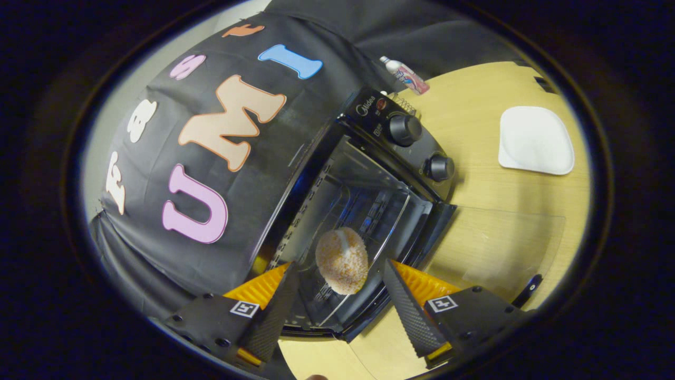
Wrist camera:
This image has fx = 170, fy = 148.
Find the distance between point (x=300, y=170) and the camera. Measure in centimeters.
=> About 12.8 centimeters
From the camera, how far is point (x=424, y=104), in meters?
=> About 0.396 meters
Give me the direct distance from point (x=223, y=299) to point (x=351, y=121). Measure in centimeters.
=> About 17.2 centimeters
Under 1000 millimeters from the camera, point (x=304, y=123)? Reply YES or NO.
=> YES
